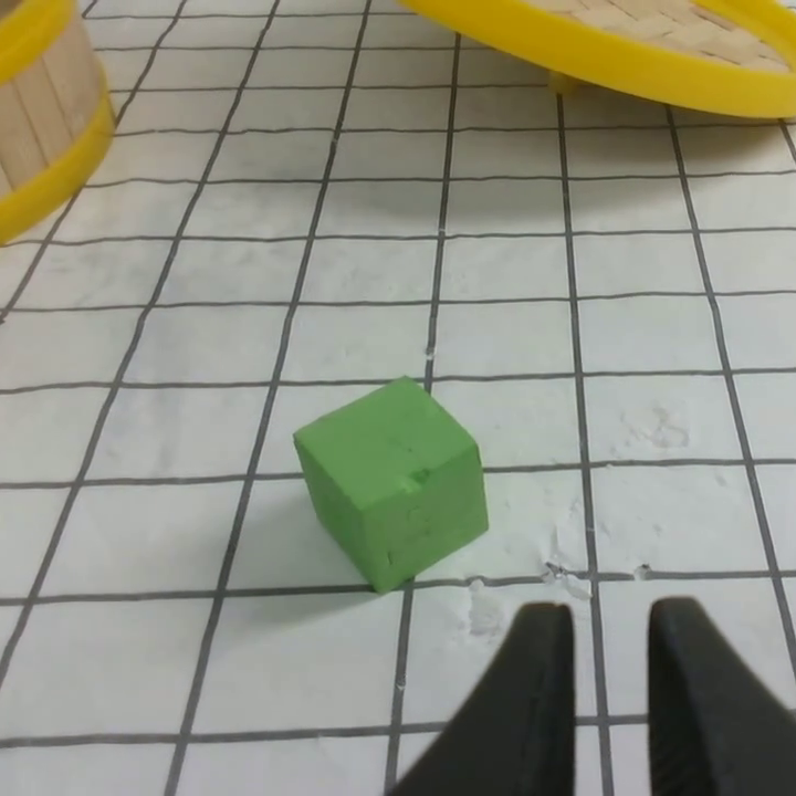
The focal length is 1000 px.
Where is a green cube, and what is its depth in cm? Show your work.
Position in the image: (391, 460)
Endpoints: (351, 403), (442, 557)
Size in pixels = sqrt((442 - 351)**2 + (557 - 403)**2) = 179 px
Real size ~ 4.3 cm
Depth = focal length * real size / size in pixels = 1000 * 4.3 / 179 = 24.0 cm
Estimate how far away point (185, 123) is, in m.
0.407
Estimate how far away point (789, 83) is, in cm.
35.5
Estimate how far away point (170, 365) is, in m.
0.302
